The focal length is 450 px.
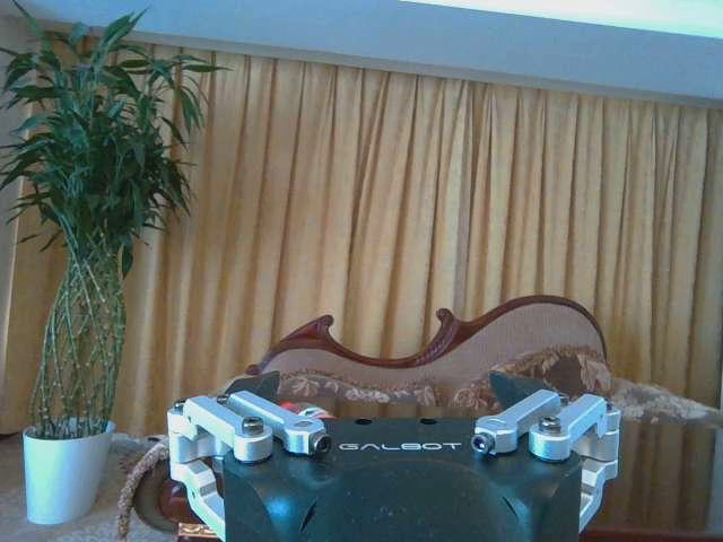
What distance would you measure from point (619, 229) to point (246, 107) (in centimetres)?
239.0

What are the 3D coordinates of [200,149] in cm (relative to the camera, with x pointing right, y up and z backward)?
(-94.7, 73.9, -257.8)

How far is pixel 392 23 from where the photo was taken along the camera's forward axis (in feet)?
6.733

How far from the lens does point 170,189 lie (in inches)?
84.61

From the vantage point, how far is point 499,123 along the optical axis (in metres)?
2.715

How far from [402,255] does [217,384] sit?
129.7 centimetres

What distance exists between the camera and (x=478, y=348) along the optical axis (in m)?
2.089

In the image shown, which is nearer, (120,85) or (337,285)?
(120,85)

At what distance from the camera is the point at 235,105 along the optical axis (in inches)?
102.34

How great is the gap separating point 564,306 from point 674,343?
1.193 meters

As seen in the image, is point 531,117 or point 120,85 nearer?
point 120,85

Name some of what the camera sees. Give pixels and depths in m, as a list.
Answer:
- sofa [452, 349]: 2.118 m

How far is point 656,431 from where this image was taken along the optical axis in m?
0.872

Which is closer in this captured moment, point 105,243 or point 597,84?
point 105,243

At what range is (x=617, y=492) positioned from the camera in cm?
58.6

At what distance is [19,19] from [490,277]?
2912mm

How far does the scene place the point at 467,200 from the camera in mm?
2687

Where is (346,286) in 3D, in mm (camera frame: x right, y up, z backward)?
(-100, -56, -2596)
